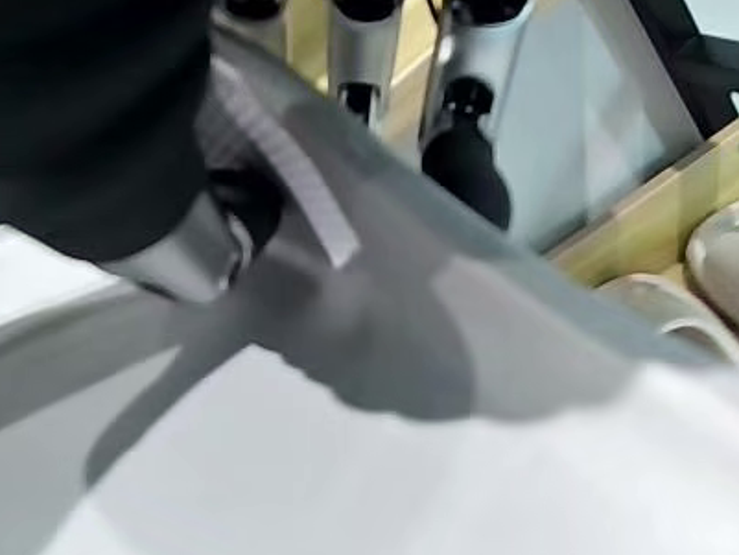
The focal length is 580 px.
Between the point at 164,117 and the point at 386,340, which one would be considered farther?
the point at 386,340

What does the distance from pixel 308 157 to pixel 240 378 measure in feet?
0.14

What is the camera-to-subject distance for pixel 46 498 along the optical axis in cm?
9.8

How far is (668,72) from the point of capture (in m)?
0.47

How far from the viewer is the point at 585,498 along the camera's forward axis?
0.09m

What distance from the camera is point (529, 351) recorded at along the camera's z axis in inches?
3.82

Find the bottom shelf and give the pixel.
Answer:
(688, 198)

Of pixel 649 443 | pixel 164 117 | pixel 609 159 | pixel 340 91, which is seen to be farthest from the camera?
pixel 609 159

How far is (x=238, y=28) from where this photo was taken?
4.64 inches

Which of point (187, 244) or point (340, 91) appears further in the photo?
point (340, 91)

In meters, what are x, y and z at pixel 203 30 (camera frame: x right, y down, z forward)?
(-0.018, -0.027, 0.061)

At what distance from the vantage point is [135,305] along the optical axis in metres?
0.12

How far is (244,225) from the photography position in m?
0.10

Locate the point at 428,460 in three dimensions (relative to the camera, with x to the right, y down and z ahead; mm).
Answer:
(9, 29, 96)

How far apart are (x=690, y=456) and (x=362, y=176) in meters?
0.07

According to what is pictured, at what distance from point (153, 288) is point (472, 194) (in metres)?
0.06

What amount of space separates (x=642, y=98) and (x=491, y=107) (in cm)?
40.8

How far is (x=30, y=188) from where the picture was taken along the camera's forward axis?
0.195 feet
